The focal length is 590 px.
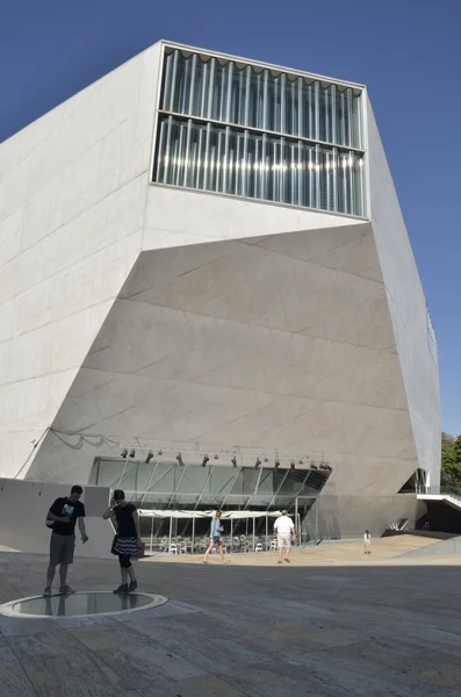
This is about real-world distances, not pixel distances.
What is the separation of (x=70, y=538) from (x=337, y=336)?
17.6m

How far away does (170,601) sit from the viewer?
6.88 metres

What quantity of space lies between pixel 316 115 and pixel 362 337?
360 inches

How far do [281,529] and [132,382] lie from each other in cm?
806

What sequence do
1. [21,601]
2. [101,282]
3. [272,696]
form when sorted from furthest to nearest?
[101,282] > [21,601] > [272,696]

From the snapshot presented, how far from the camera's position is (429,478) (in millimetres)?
33438

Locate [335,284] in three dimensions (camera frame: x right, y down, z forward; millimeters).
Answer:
(4028, -2484, 22922)

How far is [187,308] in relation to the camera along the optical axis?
2088 centimetres

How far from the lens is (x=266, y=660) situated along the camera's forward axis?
4414 millimetres

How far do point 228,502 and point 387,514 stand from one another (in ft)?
28.0

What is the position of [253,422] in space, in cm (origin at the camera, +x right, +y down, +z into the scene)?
(90, 286, 2308)

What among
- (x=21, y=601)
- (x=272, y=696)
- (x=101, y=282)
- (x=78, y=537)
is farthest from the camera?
(x=101, y=282)

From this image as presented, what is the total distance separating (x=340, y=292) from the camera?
2317cm

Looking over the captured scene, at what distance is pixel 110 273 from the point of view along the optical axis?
20.3 metres

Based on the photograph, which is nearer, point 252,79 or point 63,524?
point 63,524

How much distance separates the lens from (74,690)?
3.74 metres

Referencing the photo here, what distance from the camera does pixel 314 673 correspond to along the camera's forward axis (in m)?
4.11

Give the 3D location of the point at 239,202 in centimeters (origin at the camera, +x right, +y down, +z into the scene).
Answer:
(33, -524, 2139)

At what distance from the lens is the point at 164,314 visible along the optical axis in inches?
808

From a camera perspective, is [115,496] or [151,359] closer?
[115,496]

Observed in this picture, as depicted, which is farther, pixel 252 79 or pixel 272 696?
pixel 252 79

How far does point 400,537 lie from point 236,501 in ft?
28.1

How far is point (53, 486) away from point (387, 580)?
1074 cm
